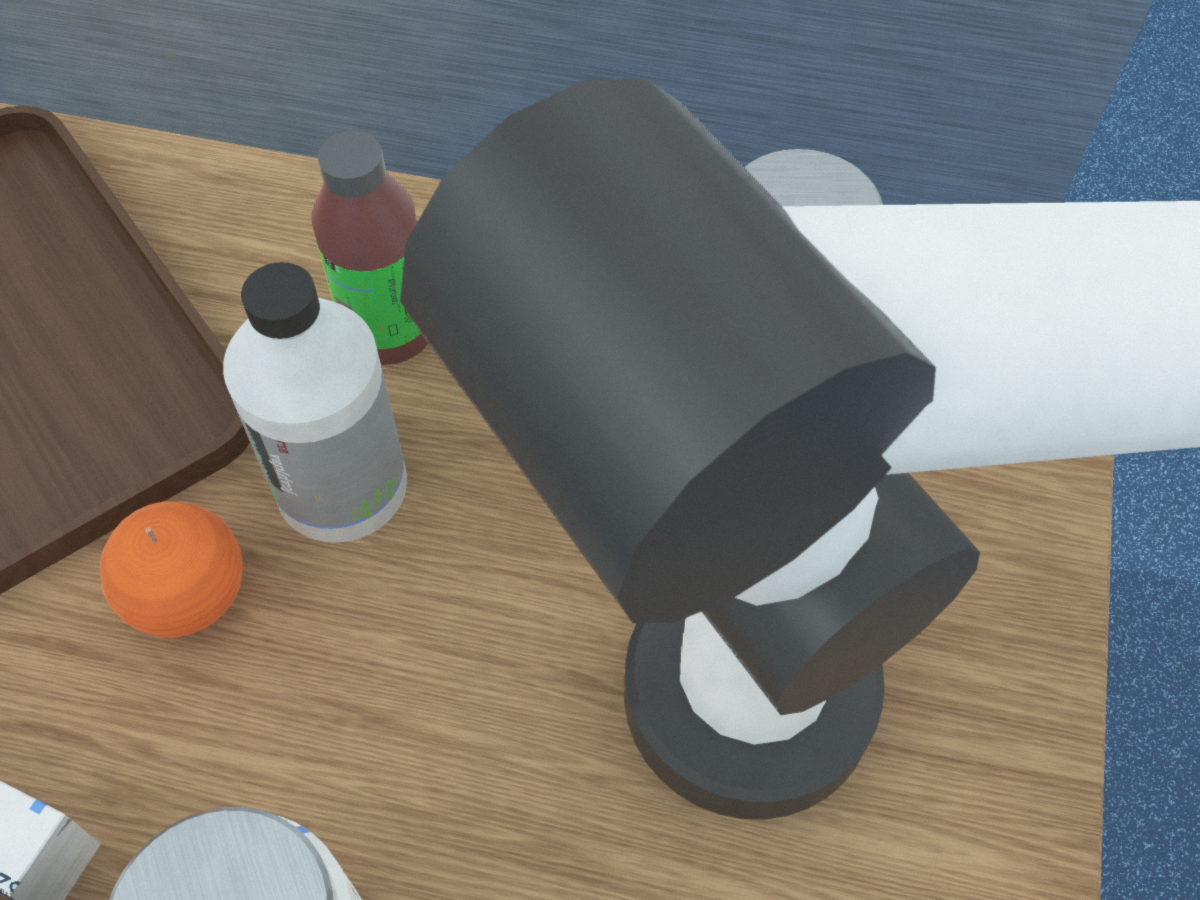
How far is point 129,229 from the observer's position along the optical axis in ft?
2.46

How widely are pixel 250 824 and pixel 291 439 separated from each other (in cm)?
17.7

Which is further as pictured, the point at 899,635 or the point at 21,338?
the point at 21,338

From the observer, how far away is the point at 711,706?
1.852ft

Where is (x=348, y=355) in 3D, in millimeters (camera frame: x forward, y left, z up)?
(574, 109, 41)

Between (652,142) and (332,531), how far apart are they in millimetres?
401

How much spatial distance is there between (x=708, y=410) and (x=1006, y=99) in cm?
77.0

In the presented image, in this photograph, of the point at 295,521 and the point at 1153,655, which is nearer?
the point at 295,521

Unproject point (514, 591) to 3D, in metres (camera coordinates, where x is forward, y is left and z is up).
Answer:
(0.654, 0.042, -0.070)

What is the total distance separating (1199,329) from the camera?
1.083 ft

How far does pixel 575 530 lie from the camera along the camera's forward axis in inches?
11.51

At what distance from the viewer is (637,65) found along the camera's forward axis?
995mm

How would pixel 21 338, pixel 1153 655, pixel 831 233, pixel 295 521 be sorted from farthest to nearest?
pixel 1153 655
pixel 21 338
pixel 295 521
pixel 831 233

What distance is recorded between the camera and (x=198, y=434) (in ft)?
2.28

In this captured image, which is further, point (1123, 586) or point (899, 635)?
point (1123, 586)

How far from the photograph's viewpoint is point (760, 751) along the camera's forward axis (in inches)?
22.70

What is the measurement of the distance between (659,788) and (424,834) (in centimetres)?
10.7

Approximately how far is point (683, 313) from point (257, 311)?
313 millimetres

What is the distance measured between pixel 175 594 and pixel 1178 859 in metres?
1.10

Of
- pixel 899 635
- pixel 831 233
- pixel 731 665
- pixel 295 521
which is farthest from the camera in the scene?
pixel 295 521

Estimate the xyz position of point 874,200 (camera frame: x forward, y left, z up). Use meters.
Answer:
(0.641, -0.132, 0.120)

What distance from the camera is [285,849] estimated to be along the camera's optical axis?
18.41 inches

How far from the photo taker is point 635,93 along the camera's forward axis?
1.022 ft
